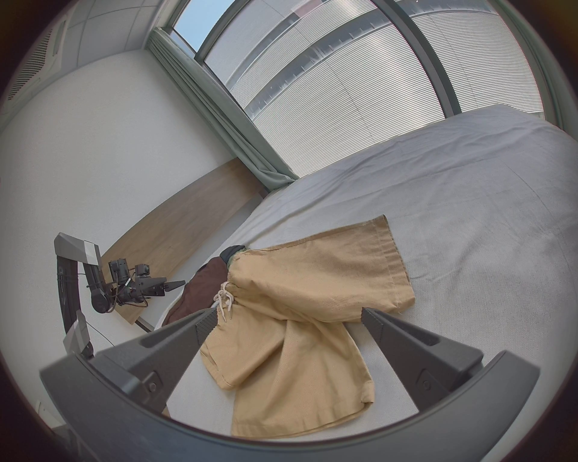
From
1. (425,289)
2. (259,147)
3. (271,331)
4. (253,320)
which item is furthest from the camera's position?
(259,147)

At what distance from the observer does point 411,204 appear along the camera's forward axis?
287 millimetres

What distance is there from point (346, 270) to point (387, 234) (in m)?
0.111

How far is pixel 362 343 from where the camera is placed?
159 millimetres

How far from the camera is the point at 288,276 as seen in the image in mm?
327

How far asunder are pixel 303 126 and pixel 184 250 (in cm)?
122.5

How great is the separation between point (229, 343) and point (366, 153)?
1050 mm

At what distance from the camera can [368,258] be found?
25.0 centimetres

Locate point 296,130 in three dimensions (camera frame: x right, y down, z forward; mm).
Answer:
(65, -787, 1093)

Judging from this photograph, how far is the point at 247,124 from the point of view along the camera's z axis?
109.0 cm

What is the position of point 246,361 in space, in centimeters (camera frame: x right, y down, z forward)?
(-7.4, 22.9, 21.9)

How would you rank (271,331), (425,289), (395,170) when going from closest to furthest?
1. (425,289)
2. (271,331)
3. (395,170)

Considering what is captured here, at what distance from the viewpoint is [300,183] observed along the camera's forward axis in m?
1.083

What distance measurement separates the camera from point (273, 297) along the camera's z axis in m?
0.258

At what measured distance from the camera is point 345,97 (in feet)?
2.702

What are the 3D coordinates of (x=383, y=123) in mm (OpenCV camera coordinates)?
(652, -736, 830)

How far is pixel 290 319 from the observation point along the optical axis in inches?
9.29

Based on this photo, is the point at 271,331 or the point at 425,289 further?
the point at 271,331

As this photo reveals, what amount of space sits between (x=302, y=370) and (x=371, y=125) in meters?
1.287

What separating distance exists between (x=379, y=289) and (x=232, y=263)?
1.313ft

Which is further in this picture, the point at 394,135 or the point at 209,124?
the point at 209,124

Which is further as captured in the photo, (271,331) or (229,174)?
(229,174)

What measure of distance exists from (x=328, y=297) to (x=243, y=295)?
25.0 centimetres
